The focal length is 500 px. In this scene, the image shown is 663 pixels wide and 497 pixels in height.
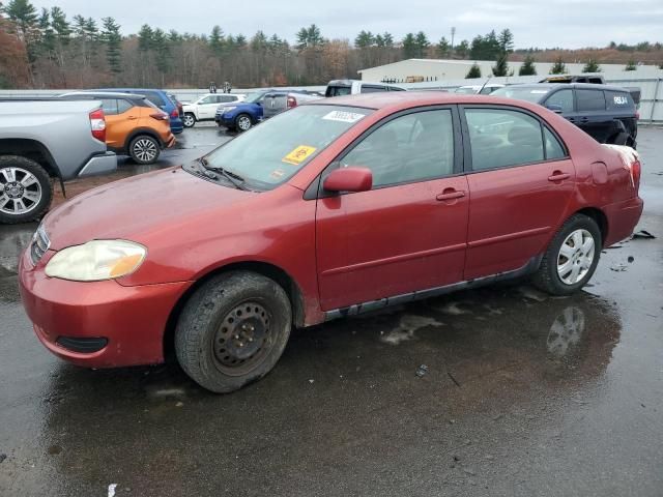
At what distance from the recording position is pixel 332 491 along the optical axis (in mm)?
2207

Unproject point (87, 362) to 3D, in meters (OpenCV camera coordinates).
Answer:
(-1.25, 0.59, 2.58)

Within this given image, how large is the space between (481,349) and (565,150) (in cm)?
178

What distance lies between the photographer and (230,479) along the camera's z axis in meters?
2.27

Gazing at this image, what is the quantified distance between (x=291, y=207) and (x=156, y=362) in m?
1.12

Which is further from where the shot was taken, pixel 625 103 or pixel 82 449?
pixel 625 103

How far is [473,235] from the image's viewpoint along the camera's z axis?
3555 mm

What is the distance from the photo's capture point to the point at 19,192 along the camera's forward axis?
6.27m

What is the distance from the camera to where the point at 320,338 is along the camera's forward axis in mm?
3586

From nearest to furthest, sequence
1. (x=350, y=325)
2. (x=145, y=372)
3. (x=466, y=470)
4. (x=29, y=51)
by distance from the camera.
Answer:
(x=466, y=470)
(x=145, y=372)
(x=350, y=325)
(x=29, y=51)

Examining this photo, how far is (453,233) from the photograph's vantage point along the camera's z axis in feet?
11.3

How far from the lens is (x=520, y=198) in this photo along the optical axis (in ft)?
12.2

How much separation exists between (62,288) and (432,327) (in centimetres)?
246

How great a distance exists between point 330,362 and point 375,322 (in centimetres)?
67

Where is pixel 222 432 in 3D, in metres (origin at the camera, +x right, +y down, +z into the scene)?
(-0.56, 0.94, 2.58)

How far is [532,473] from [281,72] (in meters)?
82.5

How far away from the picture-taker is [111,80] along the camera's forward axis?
66.0m

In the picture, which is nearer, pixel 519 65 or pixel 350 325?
pixel 350 325

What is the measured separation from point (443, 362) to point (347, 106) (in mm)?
1873

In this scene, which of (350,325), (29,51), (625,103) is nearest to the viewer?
(350,325)

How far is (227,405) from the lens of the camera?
2803mm

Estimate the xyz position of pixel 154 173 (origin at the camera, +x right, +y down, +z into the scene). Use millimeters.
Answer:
(-1316, -559, 3750)
